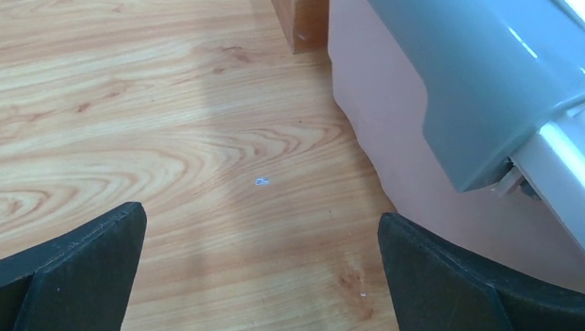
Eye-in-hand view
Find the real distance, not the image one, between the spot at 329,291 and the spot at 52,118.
Approximately 211 millimeters.

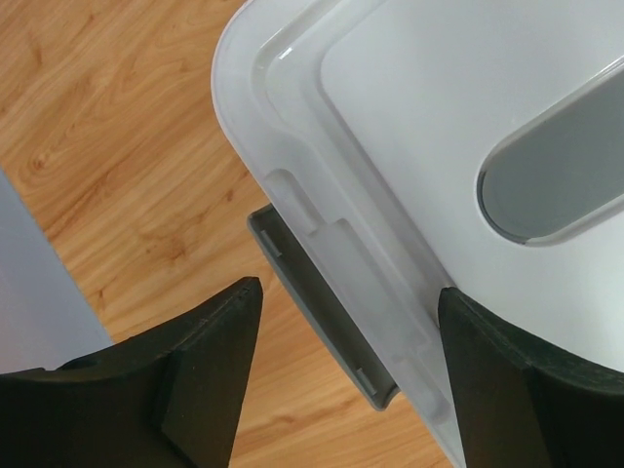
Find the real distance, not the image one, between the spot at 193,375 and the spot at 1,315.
Approximately 377 millimeters.

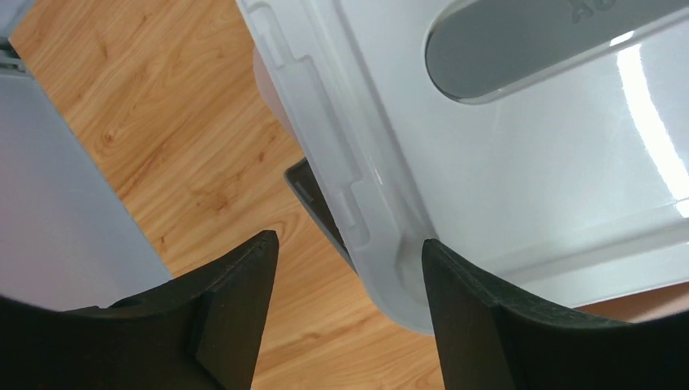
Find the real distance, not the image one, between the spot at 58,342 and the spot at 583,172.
Approximately 147 millimeters.

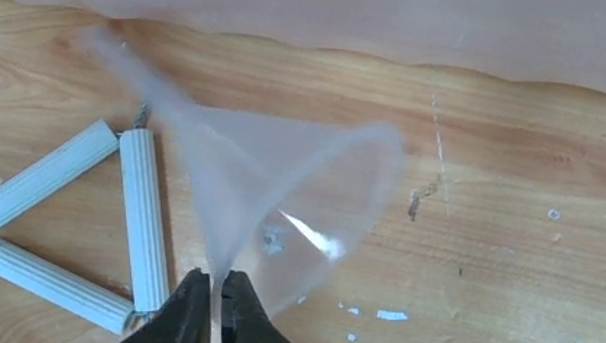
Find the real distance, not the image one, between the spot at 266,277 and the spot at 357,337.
Approximately 32 millimeters.

